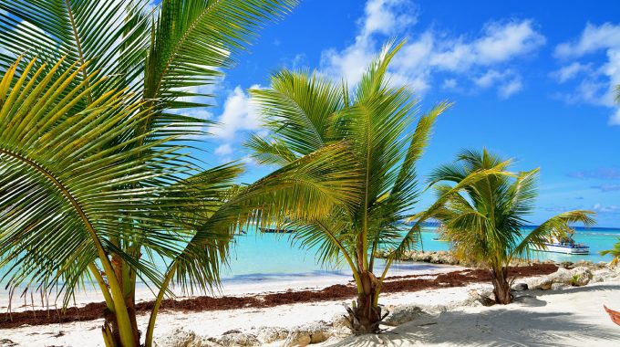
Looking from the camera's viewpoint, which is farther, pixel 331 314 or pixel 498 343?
pixel 331 314

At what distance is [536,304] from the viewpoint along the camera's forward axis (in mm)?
8438

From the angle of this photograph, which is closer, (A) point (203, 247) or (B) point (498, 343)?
(A) point (203, 247)

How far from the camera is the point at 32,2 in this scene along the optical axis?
11.4ft

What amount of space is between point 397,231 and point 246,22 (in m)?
3.65

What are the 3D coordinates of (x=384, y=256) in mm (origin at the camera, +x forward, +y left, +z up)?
(7629, -1207, -1340)

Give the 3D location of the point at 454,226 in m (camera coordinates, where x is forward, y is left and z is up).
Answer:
(8.20, -2.52, -0.93)

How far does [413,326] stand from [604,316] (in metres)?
2.63

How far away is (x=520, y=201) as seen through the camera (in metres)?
9.32

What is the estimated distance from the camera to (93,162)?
2420 millimetres

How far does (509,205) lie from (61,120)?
8269mm

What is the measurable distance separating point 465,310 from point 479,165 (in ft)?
9.18

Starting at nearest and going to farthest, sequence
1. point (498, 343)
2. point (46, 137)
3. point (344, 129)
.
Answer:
point (46, 137) < point (498, 343) < point (344, 129)

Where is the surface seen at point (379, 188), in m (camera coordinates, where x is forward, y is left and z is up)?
(6.14, -0.91, -0.20)

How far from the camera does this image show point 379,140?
5902 millimetres

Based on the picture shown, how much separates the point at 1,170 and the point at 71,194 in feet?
1.13

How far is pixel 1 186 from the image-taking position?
2305mm

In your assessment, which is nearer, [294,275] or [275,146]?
[275,146]

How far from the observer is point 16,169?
2.26m

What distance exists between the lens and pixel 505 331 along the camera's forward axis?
19.2 ft

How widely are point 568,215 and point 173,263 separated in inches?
315

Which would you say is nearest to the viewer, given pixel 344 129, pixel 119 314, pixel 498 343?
pixel 119 314

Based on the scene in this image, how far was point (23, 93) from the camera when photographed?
2111 millimetres
